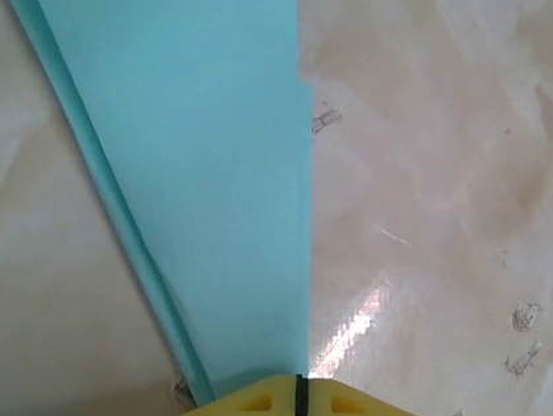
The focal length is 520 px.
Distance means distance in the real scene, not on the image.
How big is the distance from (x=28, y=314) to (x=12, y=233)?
13 millimetres

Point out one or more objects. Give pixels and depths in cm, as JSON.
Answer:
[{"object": "folded turquoise paper", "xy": [214, 134], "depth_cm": 9.5}]

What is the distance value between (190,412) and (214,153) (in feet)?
0.145

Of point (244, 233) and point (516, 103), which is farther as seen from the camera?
point (516, 103)

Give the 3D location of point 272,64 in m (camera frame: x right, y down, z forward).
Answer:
(-0.001, -0.028, 0.102)

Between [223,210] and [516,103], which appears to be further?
[516,103]

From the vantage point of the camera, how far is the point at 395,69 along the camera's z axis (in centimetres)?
11.7

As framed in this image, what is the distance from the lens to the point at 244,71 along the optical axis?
9.9 cm

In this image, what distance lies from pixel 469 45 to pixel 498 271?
0.185 feet

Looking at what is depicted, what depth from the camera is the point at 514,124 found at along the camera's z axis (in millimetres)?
131

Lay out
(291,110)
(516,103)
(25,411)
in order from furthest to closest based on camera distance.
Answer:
(516,103), (291,110), (25,411)

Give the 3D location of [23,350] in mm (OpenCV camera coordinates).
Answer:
(-39, 22, 80)

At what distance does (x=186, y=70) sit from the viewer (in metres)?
0.094

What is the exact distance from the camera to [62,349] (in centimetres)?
8.2

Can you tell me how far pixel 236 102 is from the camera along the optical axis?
0.098 meters

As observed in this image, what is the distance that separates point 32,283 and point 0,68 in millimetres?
35

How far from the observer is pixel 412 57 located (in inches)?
4.72

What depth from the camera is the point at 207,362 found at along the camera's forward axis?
9.0 cm
